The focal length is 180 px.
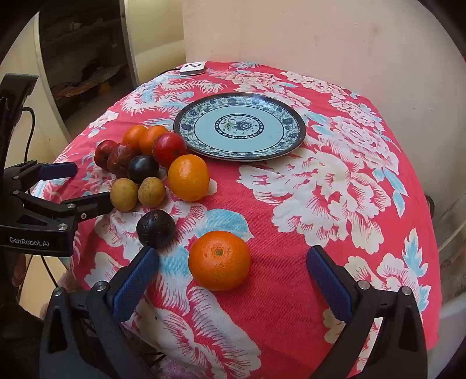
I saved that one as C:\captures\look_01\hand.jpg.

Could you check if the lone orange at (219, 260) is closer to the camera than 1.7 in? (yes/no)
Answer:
No
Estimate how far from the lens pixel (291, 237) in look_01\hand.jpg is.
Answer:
Pixel (291, 237) in look_01\hand.jpg appears at a camera distance of 4.7 in.
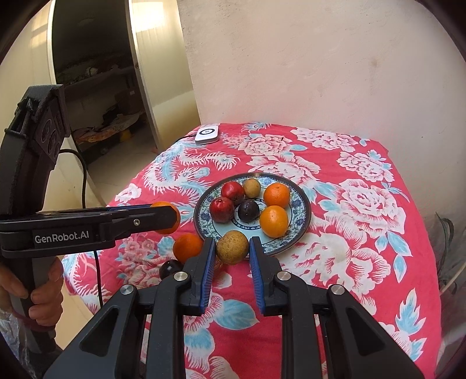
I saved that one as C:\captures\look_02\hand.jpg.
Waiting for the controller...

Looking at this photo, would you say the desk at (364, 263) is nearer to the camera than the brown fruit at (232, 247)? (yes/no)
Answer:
No
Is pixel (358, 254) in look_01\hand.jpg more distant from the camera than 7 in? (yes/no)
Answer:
No
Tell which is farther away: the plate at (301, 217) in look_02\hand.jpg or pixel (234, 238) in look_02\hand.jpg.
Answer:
Of the plate at (301, 217) in look_02\hand.jpg and pixel (234, 238) in look_02\hand.jpg, the more remote from the camera is the plate at (301, 217) in look_02\hand.jpg.
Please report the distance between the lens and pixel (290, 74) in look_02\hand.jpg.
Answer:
From the lens, pixel (290, 74) in look_02\hand.jpg is about 14.3 in away.
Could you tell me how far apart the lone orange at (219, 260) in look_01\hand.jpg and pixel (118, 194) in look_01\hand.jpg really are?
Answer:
The straight-line distance between the lone orange at (219, 260) in look_01\hand.jpg and pixel (118, 194) in look_01\hand.jpg is 3.7 in.
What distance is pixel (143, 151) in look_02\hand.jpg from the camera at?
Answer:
Looking through the camera, pixel (143, 151) in look_02\hand.jpg is about 76.3 in away.
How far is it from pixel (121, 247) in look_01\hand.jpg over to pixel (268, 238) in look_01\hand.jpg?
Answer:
In the real scene, pixel (121, 247) in look_01\hand.jpg and pixel (268, 238) in look_01\hand.jpg are separated by 4.3 in, point to point.
